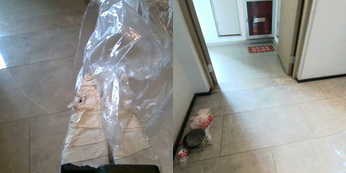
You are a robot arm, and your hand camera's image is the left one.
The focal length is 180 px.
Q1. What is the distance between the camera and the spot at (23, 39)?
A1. 133.3 centimetres

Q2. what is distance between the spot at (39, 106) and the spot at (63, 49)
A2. 46.2 centimetres

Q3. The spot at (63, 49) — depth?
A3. 122.4 centimetres

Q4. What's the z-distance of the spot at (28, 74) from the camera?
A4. 108.5 centimetres

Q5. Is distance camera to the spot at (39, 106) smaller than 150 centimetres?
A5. Yes

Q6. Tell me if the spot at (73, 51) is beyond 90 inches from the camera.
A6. No

